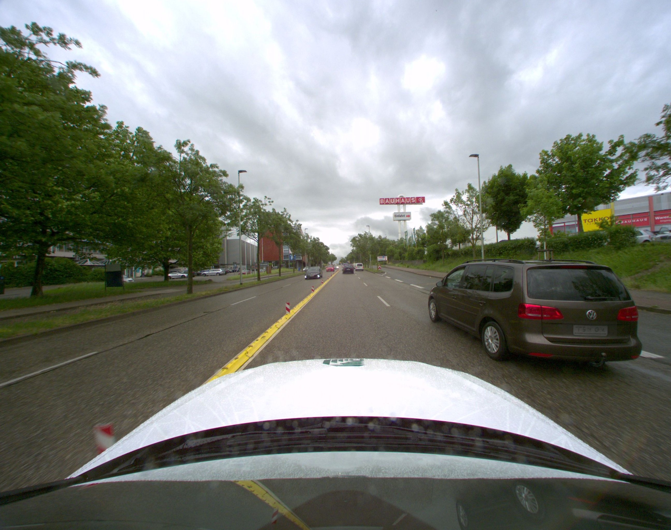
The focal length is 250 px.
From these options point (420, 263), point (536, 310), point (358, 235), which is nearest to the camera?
point (536, 310)

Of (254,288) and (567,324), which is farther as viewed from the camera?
(254,288)

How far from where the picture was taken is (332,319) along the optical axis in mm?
7223

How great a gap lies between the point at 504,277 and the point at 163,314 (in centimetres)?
1115

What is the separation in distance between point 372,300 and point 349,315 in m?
3.22

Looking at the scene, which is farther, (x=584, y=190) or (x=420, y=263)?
(x=420, y=263)

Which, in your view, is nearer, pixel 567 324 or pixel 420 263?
pixel 567 324

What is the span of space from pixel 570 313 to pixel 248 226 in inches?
1182

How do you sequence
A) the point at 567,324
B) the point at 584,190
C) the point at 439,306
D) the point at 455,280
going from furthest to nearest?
the point at 584,190 > the point at 439,306 > the point at 455,280 > the point at 567,324

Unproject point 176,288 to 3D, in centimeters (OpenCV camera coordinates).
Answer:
(-1565, 240, 2406)

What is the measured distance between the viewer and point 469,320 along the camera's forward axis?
15.4ft

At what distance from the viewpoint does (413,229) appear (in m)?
63.7

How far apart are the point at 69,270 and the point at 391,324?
58593 mm

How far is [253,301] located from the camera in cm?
1205

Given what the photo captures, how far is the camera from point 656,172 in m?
8.69

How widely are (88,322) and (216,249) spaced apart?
2243 cm

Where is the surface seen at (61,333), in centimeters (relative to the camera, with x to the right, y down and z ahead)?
(-796, 199, 718)

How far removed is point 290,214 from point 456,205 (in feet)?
76.1

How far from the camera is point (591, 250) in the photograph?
51.6ft

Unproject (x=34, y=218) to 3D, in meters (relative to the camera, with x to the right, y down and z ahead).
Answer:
(-15.03, -2.16, 12.32)

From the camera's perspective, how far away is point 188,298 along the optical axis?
13713mm

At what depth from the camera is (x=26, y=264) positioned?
42392 mm

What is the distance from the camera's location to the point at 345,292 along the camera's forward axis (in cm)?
1401
